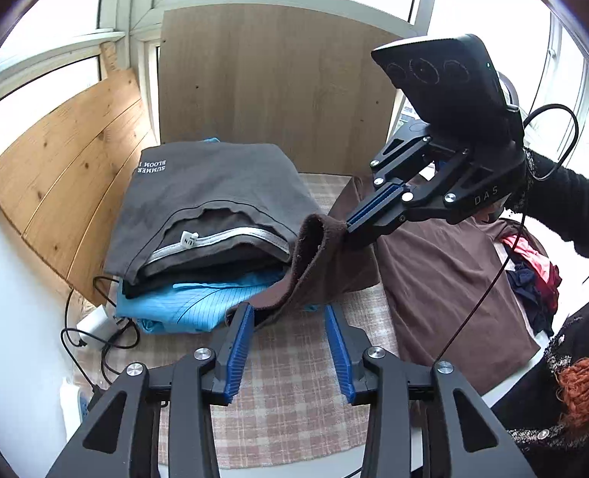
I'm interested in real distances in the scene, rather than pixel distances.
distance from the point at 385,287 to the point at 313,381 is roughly 19.2 centimetres
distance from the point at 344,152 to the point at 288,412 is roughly 54.2 centimetres
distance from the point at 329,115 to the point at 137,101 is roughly 44.8 centimetres
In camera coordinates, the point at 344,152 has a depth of 54.3 centimetres.
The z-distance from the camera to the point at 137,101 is 37.8 centimetres.
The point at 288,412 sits 22.0 centimetres from the camera.
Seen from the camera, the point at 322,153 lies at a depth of 53.5 centimetres.
